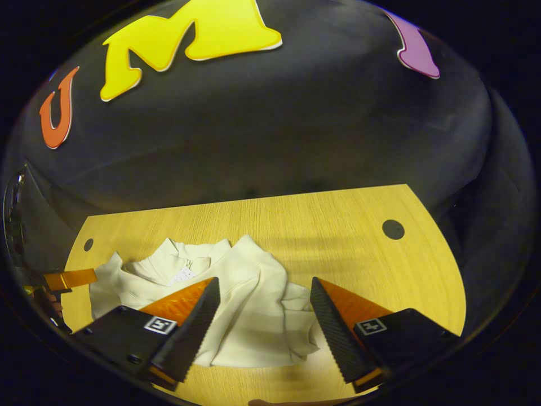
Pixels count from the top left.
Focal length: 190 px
[request] i need the depth for pixel [170, 255]
Reply in plain English.
[reply] The distance between the lens and pixel [170, 255] is 31.8 centimeters.
[request] which one closer to camera, pixel [273, 129] or pixel [186, 189]? Reply in plain English.
[reply] Comparing how far pixel [273, 129] and pixel [186, 189] are from the camera, the nearer is pixel [273, 129].
[request] Pixel [307, 273]: less than 60 centimeters from camera? (Y/N)
[reply] Y
[request] For this photo, is pixel [301, 75] or pixel [345, 135] closer to the camera? Reply in plain English.
[reply] For pixel [301, 75] versus pixel [345, 135], closer to the camera is pixel [301, 75].
[request] Give the 3D distance separating pixel [307, 273] and pixel [273, 129]. Reply in plain English.
[reply] The actual distance between pixel [307, 273] and pixel [273, 129] is close to 30.0 centimeters.
[request] If you measured straight from pixel [267, 107] to pixel [301, 75] with a ruler, what would you get? Reply in plain English.
[reply] The vector from pixel [267, 107] to pixel [301, 75] has a length of 9.1 centimeters.
